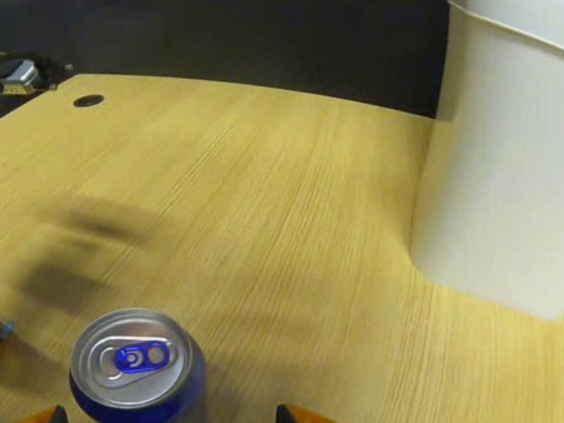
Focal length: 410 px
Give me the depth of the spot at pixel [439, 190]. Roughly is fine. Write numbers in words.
thirty-two centimetres
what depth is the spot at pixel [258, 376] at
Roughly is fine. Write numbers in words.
twenty-seven centimetres
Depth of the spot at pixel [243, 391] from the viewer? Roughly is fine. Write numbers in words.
twenty-six centimetres
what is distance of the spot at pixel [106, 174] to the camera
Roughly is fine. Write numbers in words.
forty-five centimetres
